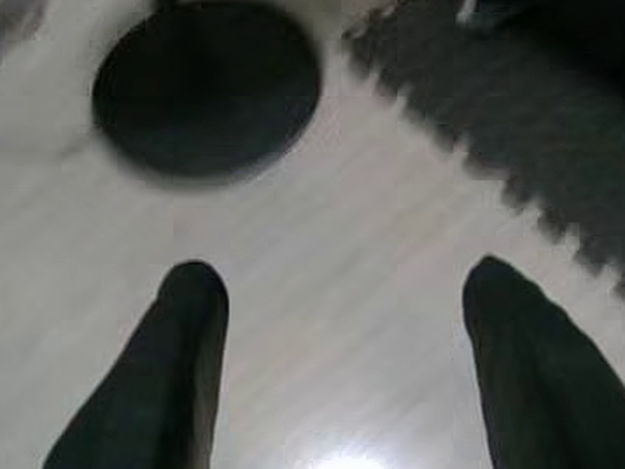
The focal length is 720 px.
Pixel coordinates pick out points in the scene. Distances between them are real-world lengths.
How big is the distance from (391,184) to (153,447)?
2.667 feet

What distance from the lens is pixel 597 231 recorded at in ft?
2.647

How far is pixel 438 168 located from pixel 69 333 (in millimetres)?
482

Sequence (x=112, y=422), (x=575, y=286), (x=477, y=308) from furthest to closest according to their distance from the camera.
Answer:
(x=575, y=286), (x=477, y=308), (x=112, y=422)

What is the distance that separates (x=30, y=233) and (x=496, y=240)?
22.69 inches

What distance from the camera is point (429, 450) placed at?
0.745 metres

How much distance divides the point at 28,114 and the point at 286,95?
1.227ft

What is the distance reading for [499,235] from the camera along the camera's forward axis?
0.830m

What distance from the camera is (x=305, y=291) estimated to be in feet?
2.737

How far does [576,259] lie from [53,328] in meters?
0.608

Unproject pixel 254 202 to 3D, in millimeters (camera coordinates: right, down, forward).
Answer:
(-72, -41, 885)

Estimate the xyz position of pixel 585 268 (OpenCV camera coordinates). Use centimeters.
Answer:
(30.2, 3.7, 80.2)

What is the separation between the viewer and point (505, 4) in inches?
35.22

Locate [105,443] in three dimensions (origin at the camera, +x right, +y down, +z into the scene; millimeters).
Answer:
(-19, 20, 68)

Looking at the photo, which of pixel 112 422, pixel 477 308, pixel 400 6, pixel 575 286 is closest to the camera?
pixel 112 422

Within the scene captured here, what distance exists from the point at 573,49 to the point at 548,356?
2.891ft

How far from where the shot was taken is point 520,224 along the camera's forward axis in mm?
830

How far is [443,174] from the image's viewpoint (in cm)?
86.6

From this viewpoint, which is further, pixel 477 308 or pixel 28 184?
pixel 28 184

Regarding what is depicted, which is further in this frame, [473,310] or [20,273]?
[20,273]

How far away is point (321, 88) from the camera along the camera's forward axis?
92.1cm

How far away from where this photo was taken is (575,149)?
846 mm

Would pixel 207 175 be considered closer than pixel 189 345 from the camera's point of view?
No
